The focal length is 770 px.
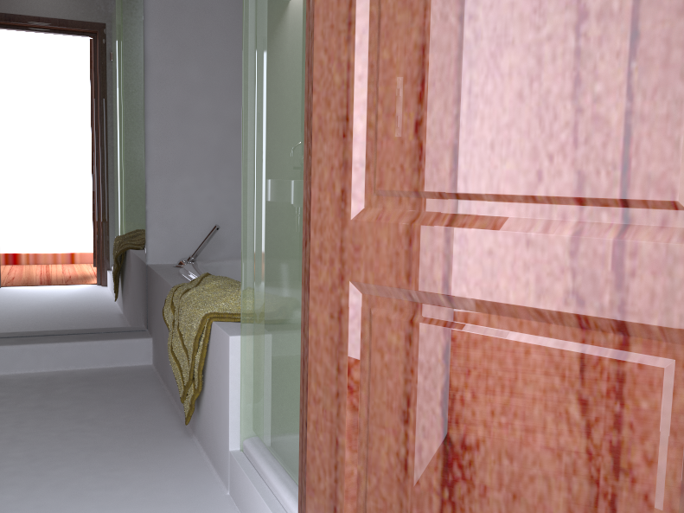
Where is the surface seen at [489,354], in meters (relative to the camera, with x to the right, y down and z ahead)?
(0.19, 0.12, 0.96)

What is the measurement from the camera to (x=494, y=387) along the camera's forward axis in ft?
3.15

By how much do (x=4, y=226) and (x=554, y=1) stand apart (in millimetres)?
3146

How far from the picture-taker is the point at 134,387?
323cm

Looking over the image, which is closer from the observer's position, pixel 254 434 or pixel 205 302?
pixel 254 434

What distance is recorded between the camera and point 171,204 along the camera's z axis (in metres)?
3.76

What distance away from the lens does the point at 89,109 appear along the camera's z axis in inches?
140

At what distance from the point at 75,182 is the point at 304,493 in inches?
105

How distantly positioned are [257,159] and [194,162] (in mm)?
1827

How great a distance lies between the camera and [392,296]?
107 cm

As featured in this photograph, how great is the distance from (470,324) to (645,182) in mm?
289

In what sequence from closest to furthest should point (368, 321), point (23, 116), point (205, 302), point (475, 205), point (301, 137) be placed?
point (475, 205)
point (368, 321)
point (301, 137)
point (205, 302)
point (23, 116)

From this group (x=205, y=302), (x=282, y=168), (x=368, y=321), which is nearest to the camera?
(x=368, y=321)

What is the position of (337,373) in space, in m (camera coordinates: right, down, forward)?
(-0.01, 0.18, 1.15)

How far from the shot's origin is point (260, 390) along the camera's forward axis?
6.70ft

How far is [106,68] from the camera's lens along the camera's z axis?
3.58 metres

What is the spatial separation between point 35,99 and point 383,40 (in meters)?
2.84

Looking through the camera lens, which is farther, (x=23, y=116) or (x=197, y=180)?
(x=197, y=180)

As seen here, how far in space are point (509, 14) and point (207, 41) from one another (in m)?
3.04

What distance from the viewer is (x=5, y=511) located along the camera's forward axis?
2022 millimetres

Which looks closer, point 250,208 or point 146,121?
point 250,208

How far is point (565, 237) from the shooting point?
2.88 feet

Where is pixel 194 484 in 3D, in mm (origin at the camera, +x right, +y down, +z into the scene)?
(-426, 659, 2213)
